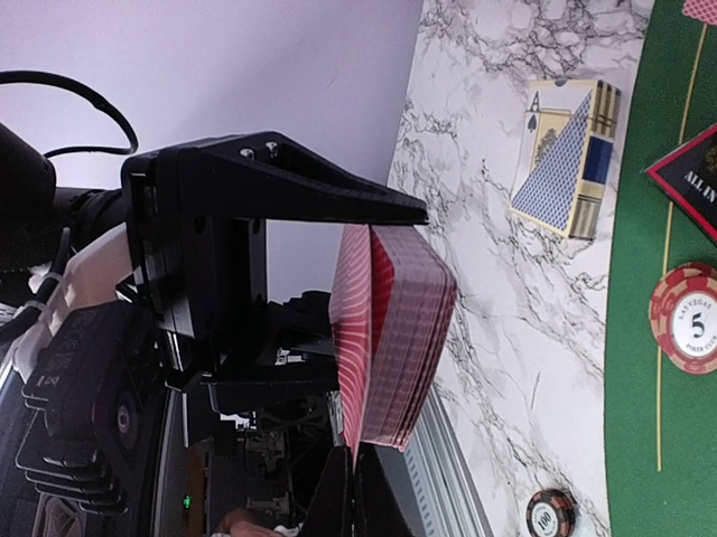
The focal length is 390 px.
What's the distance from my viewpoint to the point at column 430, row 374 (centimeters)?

about 10.0 cm

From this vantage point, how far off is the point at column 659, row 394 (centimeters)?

about 13.6 cm

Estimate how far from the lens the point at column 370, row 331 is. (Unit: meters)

about 0.106 m

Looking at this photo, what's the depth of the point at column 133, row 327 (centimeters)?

about 9.0 cm

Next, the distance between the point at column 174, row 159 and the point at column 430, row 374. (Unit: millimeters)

about 98 mm

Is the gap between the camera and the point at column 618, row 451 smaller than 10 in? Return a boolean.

true

